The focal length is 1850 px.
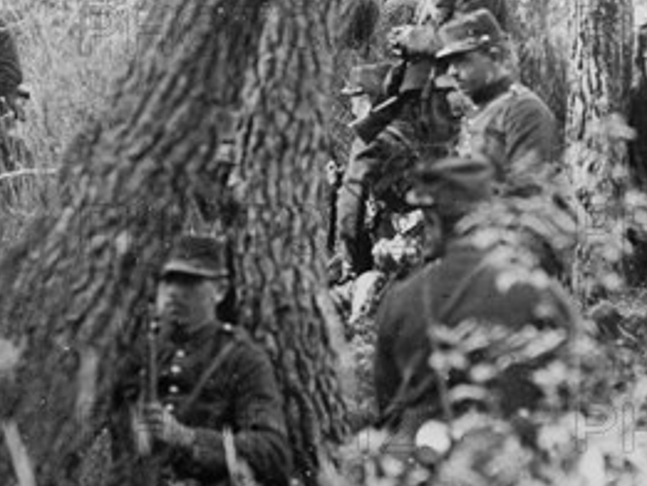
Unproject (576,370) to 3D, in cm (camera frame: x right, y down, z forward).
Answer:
(71, 36, 523)

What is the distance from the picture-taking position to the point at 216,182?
6.51 meters

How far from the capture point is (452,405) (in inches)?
232

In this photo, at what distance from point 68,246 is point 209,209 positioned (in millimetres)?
637

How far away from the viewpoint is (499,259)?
17.1ft

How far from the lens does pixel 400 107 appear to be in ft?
30.2

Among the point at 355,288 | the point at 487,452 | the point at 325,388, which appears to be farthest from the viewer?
the point at 355,288

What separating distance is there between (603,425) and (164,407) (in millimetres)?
1385

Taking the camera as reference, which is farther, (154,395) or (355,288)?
(355,288)

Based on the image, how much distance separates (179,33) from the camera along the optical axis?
6066 millimetres

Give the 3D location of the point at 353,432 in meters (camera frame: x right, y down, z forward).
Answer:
(0.11, 0.68, 6.66)

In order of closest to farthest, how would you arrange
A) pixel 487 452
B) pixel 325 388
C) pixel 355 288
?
1. pixel 487 452
2. pixel 325 388
3. pixel 355 288

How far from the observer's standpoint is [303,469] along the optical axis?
641 centimetres

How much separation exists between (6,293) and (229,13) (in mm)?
1173

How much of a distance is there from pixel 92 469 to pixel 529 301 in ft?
4.72

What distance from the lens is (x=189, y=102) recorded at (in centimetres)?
605

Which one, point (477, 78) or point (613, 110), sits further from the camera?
point (613, 110)

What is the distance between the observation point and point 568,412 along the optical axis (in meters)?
5.29

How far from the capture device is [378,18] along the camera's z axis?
400 inches

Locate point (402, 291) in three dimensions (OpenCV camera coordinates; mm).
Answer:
(254, 154, 5942)

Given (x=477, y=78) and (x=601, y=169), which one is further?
(x=601, y=169)

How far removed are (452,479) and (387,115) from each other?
4246 mm

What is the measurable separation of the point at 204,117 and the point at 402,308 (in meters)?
0.91
